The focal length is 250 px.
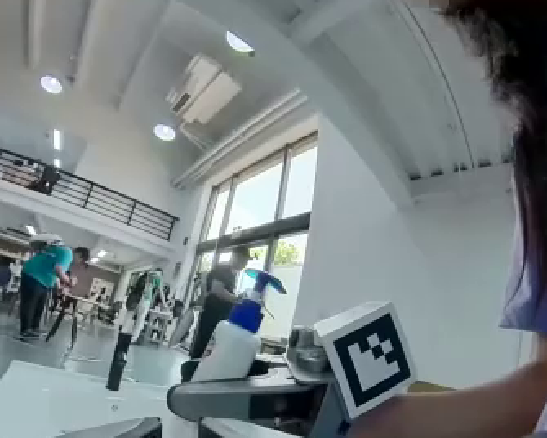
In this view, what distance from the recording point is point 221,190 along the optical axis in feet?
21.074

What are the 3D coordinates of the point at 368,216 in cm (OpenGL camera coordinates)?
(107.4, 5.5, -301.6)

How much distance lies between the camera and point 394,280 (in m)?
2.488

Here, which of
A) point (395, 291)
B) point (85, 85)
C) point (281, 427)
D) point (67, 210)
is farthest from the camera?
point (85, 85)

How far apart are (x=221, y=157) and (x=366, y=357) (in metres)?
6.138

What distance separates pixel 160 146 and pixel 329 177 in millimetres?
5040

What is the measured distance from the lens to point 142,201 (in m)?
6.142

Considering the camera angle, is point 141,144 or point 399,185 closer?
point 399,185

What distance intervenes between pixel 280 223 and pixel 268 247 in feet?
1.464

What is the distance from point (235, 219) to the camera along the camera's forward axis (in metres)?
5.427

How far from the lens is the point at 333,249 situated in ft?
10.240

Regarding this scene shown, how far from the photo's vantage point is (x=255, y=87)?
16.860 ft

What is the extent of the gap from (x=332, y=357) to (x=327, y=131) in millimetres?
4288

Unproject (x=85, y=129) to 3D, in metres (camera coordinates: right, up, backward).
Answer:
(-4.583, 2.711, -5.436)

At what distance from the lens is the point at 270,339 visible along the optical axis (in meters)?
2.726

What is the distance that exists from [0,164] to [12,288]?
3168 mm

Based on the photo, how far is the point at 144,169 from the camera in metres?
6.331

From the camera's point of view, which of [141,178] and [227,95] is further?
[141,178]

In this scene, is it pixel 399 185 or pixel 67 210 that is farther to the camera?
pixel 67 210

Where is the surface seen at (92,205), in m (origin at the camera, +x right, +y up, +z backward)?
(-4.376, 0.618, -5.228)

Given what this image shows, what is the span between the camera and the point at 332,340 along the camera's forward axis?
167 mm

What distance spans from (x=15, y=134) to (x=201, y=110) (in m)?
5.199

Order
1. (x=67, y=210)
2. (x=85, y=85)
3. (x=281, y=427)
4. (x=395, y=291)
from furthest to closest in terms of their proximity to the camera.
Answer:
1. (x=85, y=85)
2. (x=67, y=210)
3. (x=395, y=291)
4. (x=281, y=427)
